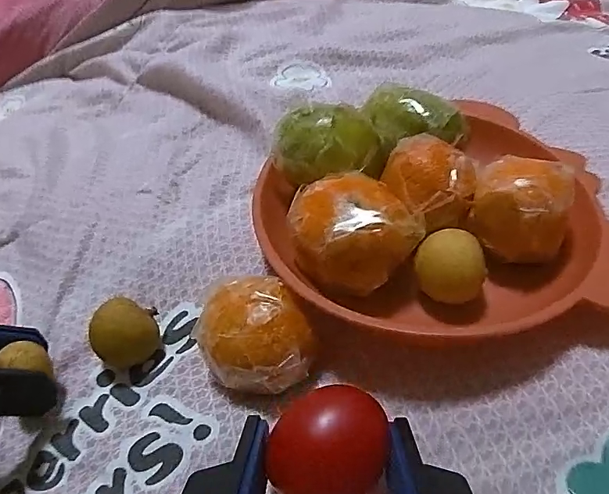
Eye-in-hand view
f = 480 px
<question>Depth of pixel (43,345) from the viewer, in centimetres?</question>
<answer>About 16.4 centimetres.</answer>
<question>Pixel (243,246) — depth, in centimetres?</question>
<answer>About 19.2 centimetres.</answer>
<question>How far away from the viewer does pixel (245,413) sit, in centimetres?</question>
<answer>About 14.4 centimetres.</answer>
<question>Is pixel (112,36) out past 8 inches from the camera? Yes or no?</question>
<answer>Yes.</answer>
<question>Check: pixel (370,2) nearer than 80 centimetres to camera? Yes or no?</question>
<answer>Yes.</answer>
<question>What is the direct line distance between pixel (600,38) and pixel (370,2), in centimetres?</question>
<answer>About 20.0 centimetres.</answer>
